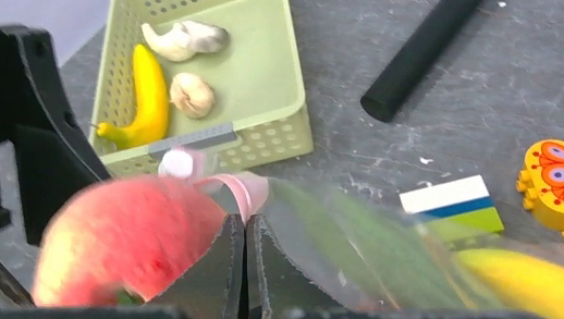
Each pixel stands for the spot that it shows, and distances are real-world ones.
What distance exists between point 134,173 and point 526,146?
13.65 inches

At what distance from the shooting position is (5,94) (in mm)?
196

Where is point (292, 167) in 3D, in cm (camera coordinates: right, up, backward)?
(0.9, -0.8, -46.2)

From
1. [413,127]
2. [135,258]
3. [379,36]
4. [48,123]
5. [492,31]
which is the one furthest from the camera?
[379,36]

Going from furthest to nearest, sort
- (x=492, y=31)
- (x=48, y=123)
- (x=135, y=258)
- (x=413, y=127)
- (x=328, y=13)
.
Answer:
1. (x=328, y=13)
2. (x=492, y=31)
3. (x=413, y=127)
4. (x=48, y=123)
5. (x=135, y=258)

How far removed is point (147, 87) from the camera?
52.2 cm

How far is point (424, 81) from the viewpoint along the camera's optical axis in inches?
18.77

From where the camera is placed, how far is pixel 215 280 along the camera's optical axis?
91 millimetres

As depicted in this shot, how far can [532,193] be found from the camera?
364 millimetres

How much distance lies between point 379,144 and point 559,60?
0.181m

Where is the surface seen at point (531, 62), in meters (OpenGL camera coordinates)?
(0.233, 0.091, -0.457)

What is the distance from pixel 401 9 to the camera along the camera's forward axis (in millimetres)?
537

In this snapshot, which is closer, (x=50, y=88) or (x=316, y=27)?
(x=50, y=88)

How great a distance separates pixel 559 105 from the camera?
1.400ft

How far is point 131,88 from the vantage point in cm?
53.1

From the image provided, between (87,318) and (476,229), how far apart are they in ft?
1.184

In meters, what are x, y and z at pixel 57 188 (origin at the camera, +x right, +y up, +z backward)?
(-0.099, -0.013, -0.200)

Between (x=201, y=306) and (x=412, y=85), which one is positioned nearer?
(x=201, y=306)

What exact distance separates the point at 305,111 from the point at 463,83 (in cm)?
16.5

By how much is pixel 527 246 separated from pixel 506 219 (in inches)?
1.02

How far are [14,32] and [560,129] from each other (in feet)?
1.363

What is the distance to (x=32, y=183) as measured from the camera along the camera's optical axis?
20.5cm

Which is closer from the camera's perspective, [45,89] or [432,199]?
[45,89]
